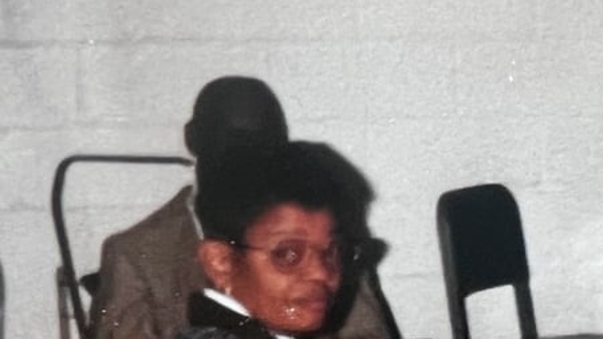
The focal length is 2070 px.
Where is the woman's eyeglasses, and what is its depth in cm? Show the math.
Pixel: (302, 252)
Edges: (232, 244), (359, 257)
Span in pixels = √((359 − 232)² + (257 − 244)²) = 128 px
Real span ≈ 16.6 cm
Depth = focal length × real span / span in pixels = 2070 × 16.6 / 128 = 268.5 cm
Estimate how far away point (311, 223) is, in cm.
269.5
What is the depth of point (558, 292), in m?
2.863
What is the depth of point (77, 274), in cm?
271.2
